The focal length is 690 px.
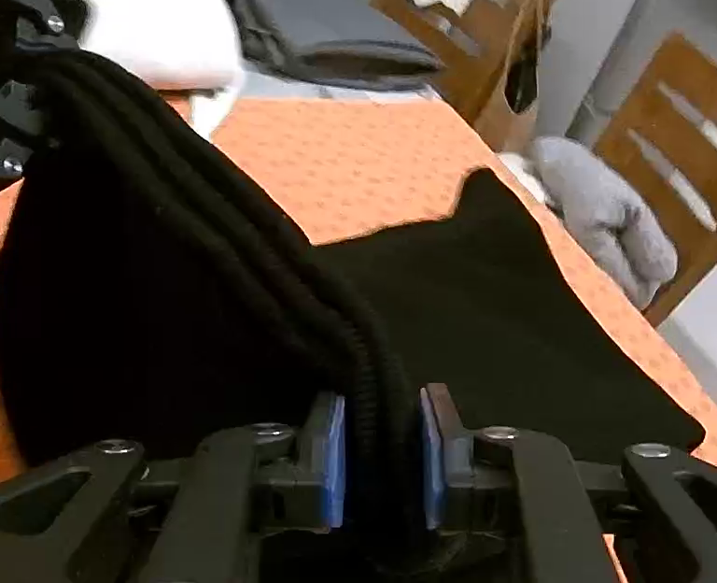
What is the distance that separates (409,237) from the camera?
501 millimetres

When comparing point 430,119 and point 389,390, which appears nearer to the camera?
point 389,390

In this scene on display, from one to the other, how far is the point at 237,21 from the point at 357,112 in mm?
183

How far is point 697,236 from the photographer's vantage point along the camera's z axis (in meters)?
1.069

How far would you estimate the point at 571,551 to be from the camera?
6.5cm

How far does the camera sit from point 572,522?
0.070 meters

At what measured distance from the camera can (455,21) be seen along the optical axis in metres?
1.343

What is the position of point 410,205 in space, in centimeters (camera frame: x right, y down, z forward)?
(4.5, -7.5, 60.0)

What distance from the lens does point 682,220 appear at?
110.6 cm

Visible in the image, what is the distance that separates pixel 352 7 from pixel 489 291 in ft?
1.553

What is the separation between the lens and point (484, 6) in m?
1.281

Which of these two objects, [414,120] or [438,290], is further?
[414,120]

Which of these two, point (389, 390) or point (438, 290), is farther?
point (438, 290)

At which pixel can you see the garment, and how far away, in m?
(498, 279), 0.499 m

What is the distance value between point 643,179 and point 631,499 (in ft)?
4.113

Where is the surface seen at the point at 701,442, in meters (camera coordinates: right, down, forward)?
(0.265, 0.122, 0.489)

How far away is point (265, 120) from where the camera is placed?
0.623 m

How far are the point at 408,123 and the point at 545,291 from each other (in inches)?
11.06
